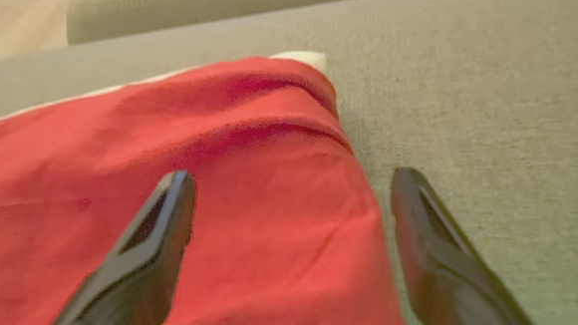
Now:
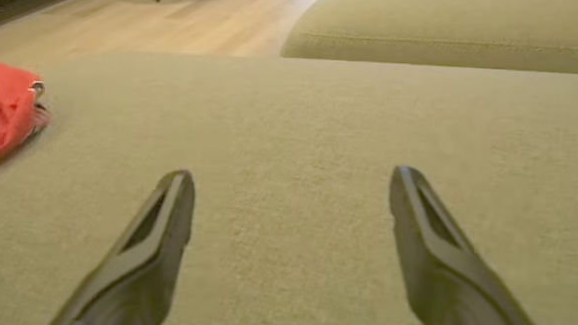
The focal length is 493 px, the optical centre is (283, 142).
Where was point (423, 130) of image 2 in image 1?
hidden
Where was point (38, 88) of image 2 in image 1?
out of view
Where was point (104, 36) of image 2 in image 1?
out of view
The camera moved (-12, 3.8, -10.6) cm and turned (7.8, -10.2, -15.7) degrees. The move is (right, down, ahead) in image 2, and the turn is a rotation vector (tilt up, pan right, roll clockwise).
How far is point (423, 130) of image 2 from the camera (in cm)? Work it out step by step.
Same point in image 1: hidden, so can't triangulate
Depth ≈ 35.2 cm
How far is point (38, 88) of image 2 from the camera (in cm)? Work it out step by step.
Same point in image 1: out of view, so can't triangulate
Depth ≈ 44.2 cm
